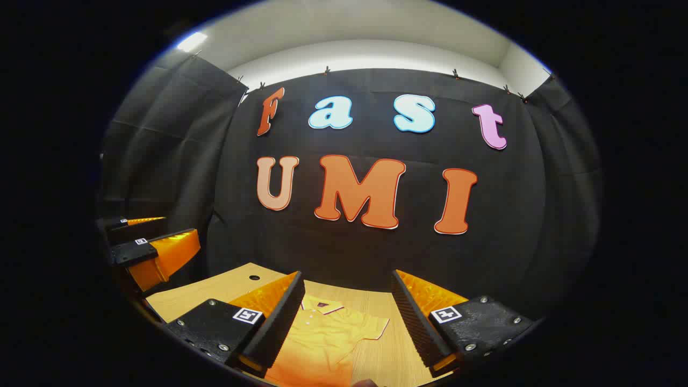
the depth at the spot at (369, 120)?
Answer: 67.5 cm.
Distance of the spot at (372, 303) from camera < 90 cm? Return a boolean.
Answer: True
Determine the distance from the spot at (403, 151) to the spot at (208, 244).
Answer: 110.8 cm.
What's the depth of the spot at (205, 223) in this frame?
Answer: 73.1 cm.
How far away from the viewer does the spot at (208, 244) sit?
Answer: 70.9 cm.
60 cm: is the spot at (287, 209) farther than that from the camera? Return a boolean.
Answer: True
